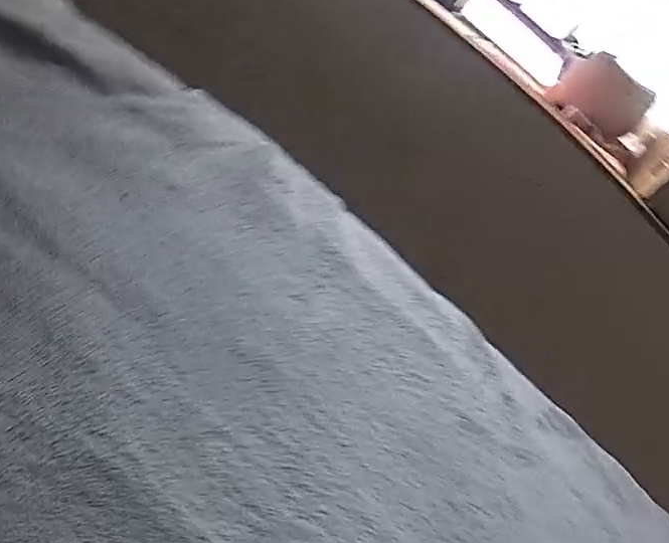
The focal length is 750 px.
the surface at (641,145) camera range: 142.8 cm
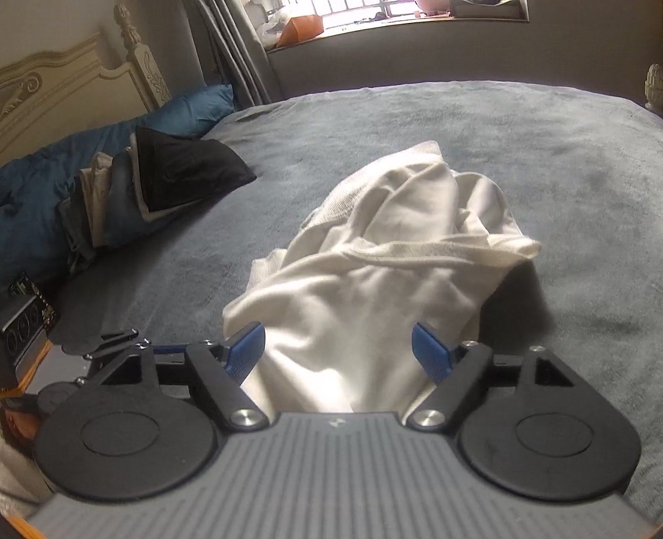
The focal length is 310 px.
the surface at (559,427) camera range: 4.5 cm
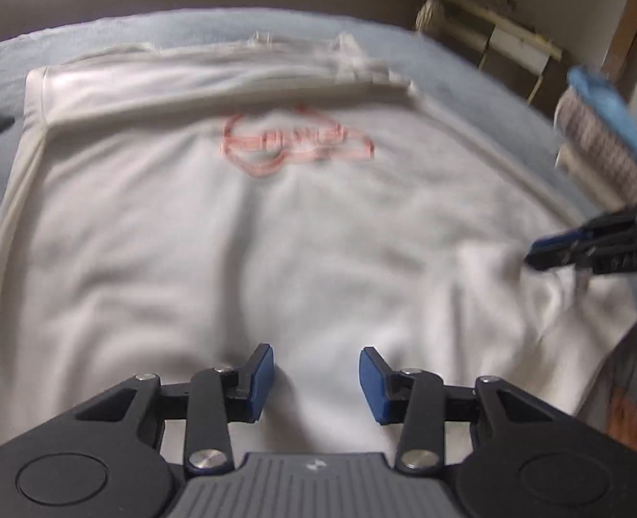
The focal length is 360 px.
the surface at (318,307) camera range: 22.0 cm
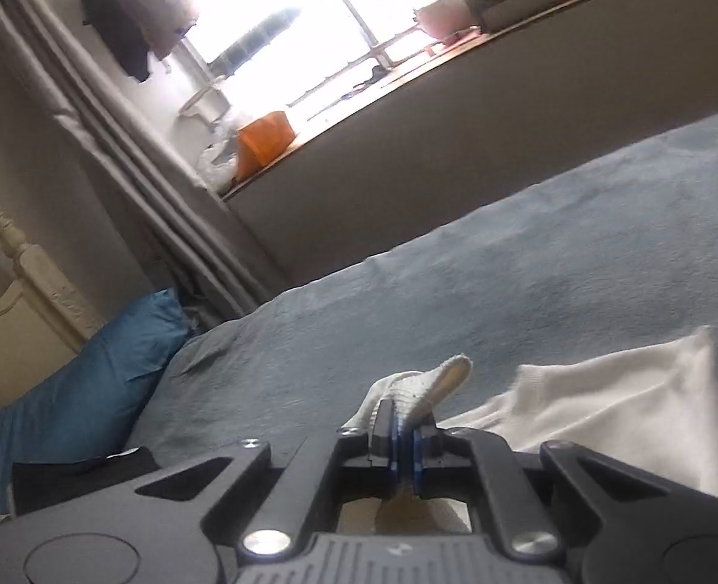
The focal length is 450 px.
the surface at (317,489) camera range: 7.2 cm
